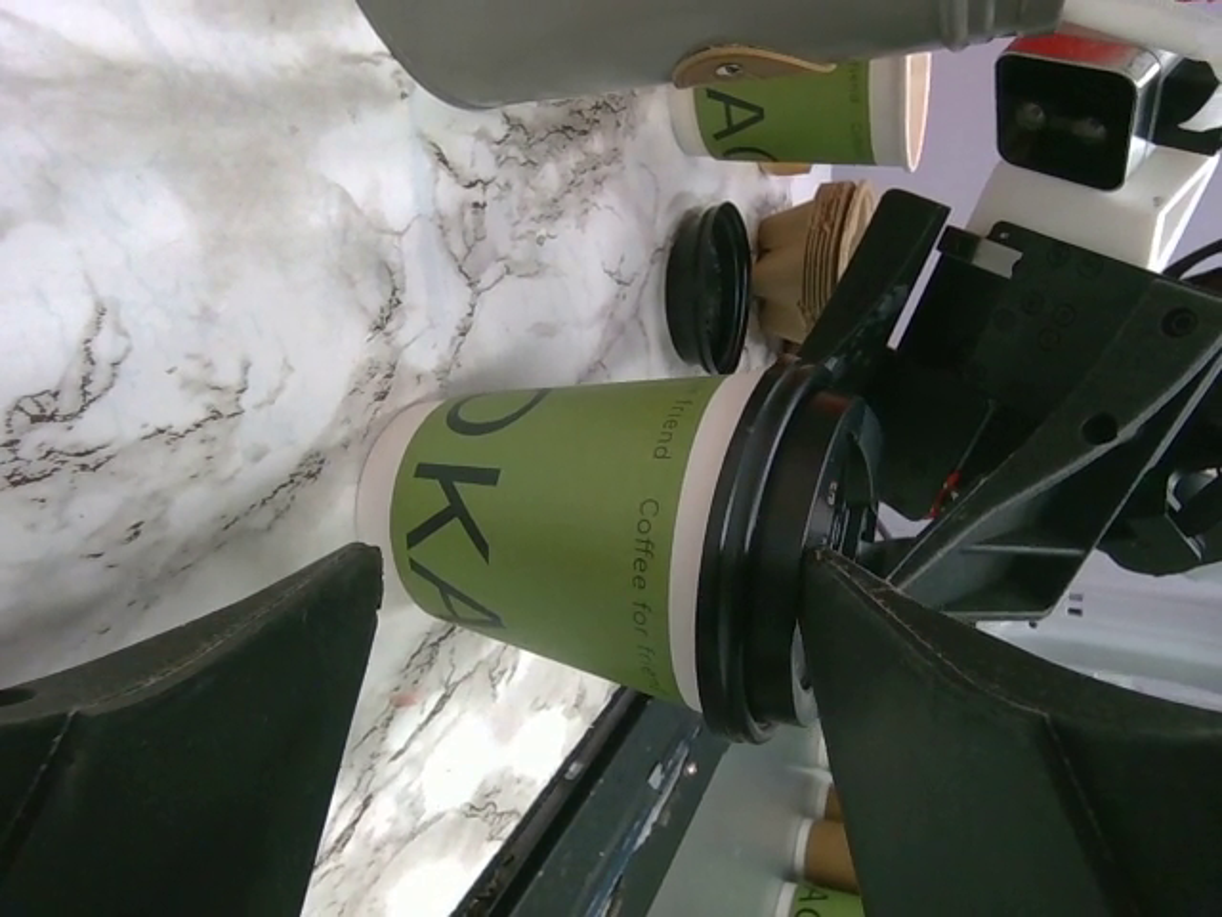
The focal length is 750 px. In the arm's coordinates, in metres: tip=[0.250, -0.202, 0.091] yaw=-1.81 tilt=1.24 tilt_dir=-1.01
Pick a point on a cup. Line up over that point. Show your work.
Cup: pixel (854, 113)
Spot straight below the gripper: (301, 527)
Offset right in the image ≈ 0.218 m
Offset up in the image ≈ 0.148 m
Image right, in the arm's axes = (cos(yaw), sin(yaw)) = (cos(-1.81), sin(-1.81)) = (-0.237, -0.972)
Image up, in the arm's axes = (-sin(yaw), cos(yaw)) = (0.972, -0.237)
Move = offset right × image right + offset up × image up = 0.218 × (-0.237, -0.972) + 0.148 × (0.972, -0.237) = (0.092, -0.247) m
Goal = tip + move = (0.250, -0.202) + (0.092, -0.247) = (0.342, -0.449) m
Distance to move = √(0.092² + (-0.247)²) = 0.264 m
Already lined up (within 0.02 m)? 0.264 ≥ 0.02, so no
